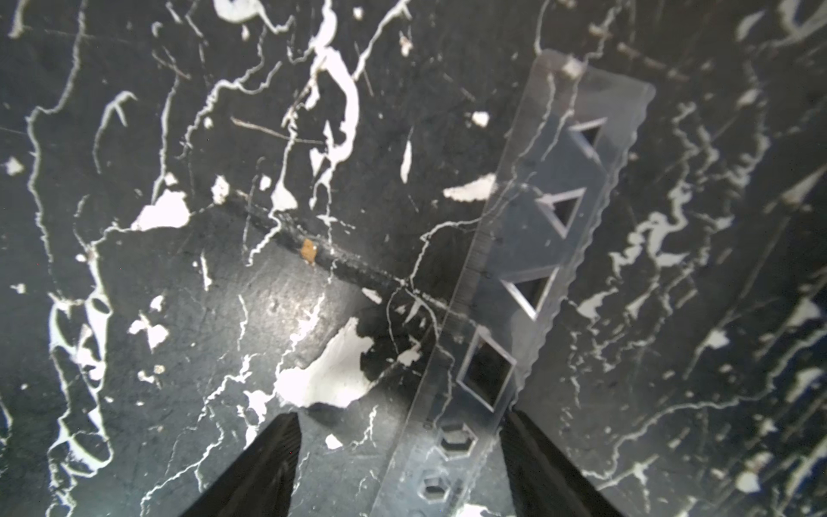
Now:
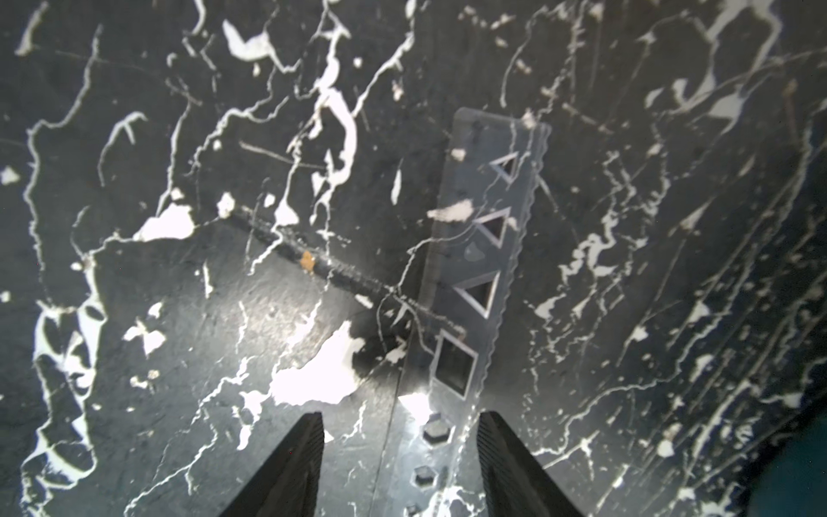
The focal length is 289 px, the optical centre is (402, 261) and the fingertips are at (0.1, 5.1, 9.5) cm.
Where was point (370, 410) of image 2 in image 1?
[381, 417]
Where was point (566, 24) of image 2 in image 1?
out of view
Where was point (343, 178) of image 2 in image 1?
[345, 153]
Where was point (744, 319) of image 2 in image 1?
out of view
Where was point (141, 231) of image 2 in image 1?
[138, 220]
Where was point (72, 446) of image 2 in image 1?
[90, 437]
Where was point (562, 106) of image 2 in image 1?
[618, 47]
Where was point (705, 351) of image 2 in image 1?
[811, 363]
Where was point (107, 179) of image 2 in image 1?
[103, 165]
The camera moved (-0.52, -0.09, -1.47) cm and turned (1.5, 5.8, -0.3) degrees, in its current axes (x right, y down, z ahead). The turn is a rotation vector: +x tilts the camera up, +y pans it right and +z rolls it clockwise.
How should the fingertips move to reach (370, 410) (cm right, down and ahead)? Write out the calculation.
Match in image 1: (381, 417)
Lens distortion: small
With the camera's turn undone = (381, 417) rotated by (-1.5, -5.8, 0.3) degrees = (350, 429)
Disparity in x = 350 - 370 = -20 px
Pixels from centre = 350 - 402 = -52 px
Depth = (focal length × move right - pixels from centre × move ahead) / disparity = (289 × (-0.52) - (-52) × (-1.47)) / (-20) = (-150.28 - 76.44) / (-20) = -226.72 / (-20) = 11.3 cm
Right of the camera ≈ -1.2 cm
Down from the camera ≈ 5.4 cm
Offset = (right, down, depth) - fingertips = (-1.2, 5.4, 11.3) - (0.1, 5.1, 9.5) = (-1.3, 0.3, 1.8) cm
Would the fingertips close on that exact spot? maybe
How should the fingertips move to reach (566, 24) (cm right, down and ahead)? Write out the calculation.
Match in image 1: out of view, so can't triangulate
Depth ≈ 9.1 cm
Right of the camera ≈ 5.2 cm
Down from the camera ≈ -6.9 cm
Offset = (right, down, depth) - fingertips = (5.2, -6.9, 9.1) - (0.1, 5.1, 9.5) = (5.1, -12.0, -0.4) cm
Would the fingertips close on that exact spot? no
